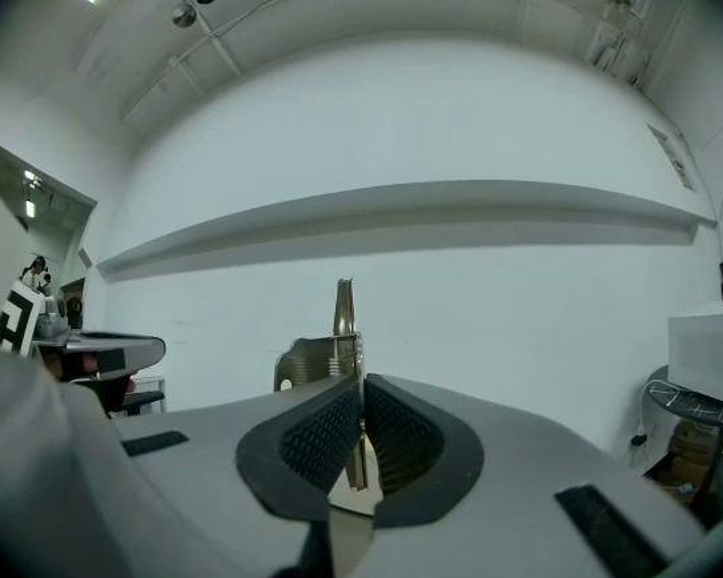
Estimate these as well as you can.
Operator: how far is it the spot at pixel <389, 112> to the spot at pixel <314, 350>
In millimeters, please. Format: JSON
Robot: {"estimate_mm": 881}
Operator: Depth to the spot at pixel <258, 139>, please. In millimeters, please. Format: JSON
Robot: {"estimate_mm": 734}
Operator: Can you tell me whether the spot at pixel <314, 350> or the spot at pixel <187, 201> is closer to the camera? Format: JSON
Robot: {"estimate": "spot at pixel <314, 350>"}
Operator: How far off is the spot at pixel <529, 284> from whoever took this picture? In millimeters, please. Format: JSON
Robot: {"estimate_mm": 567}
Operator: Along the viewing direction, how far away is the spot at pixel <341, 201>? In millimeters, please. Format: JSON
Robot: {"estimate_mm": 635}
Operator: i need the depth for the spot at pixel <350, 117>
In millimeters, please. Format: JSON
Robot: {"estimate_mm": 643}
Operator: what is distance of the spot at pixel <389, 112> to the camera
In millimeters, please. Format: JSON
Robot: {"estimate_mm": 612}
